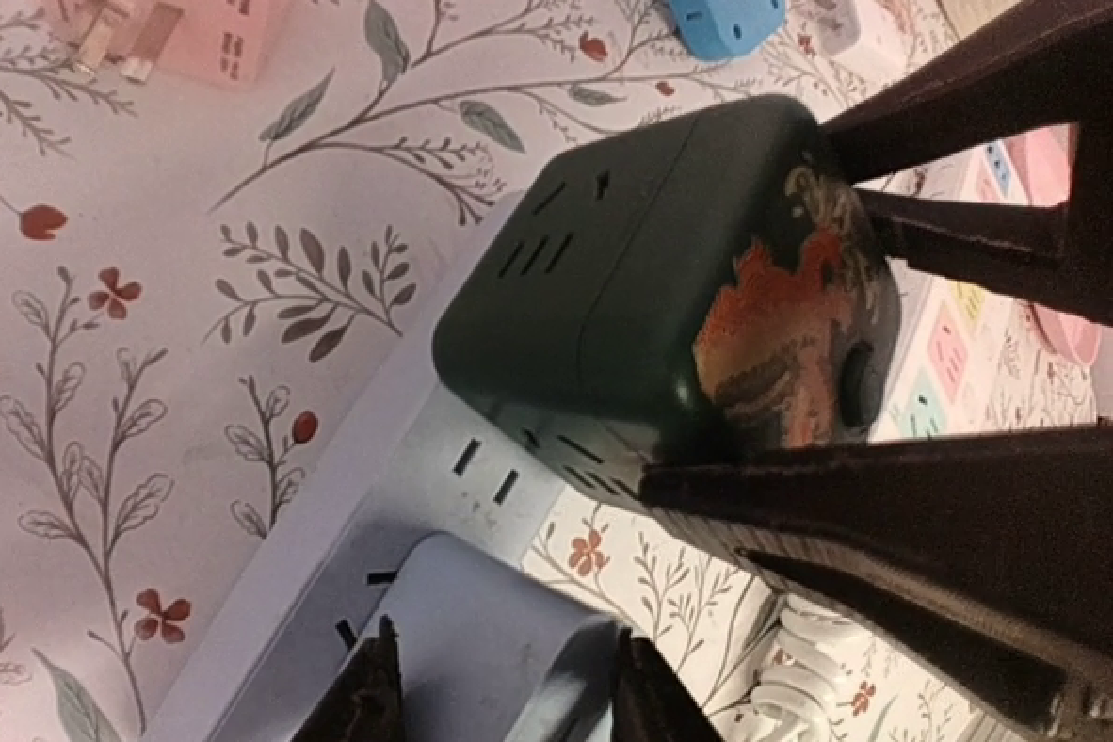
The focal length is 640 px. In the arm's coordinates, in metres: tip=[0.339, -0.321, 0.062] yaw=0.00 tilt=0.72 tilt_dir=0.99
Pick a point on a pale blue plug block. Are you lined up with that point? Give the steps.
Pale blue plug block: at (494, 692)
Going straight down, the gripper lands at: (507, 666)
Gap right in the picture: about -0.005 m
Gap up in the picture: about -0.001 m
Picture right, in the arm's axes = (cos(yaw), sin(yaw)) = (cos(0.00), sin(0.00)) = (1.000, 0.000)
Picture up, in the arm's axes = (-sin(yaw), cos(yaw)) = (0.000, 1.000)
Move = gap right * picture right + gap up * picture up = -0.005 * (1.000, 0.000) + (-0.001) * (0.000, 1.000) = (-0.005, -0.001) m
Target = tip + move = (0.339, -0.321) + (-0.005, -0.001) = (0.334, -0.322) m
Distance to move = sqrt((-0.005)^2 + (-0.001)^2) = 0.005 m
Lined up (within 0.02 m)? 0.005 < 0.02, so yes
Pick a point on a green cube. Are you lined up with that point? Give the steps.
Green cube: at (661, 294)
Going straight down, the gripper lands at: (507, 666)
Gap right in the picture: about 0.005 m
Gap up in the picture: about 0.054 m
Picture right, in the arm's axes = (cos(yaw), sin(yaw)) = (cos(0.00), sin(0.00)) = (1.000, 0.000)
Picture up, in the arm's axes = (-sin(yaw), cos(yaw)) = (0.000, 1.000)
Move = gap right * picture right + gap up * picture up = 0.005 * (1.000, 0.000) + 0.054 * (0.000, 1.000) = (0.005, 0.054) m
Target = tip + move = (0.339, -0.321) + (0.005, 0.054) = (0.344, -0.267) m
Distance to move = sqrt(0.005^2 + 0.054^2) = 0.054 m
Lined up (within 0.02 m)? 0.054 >= 0.02, so no
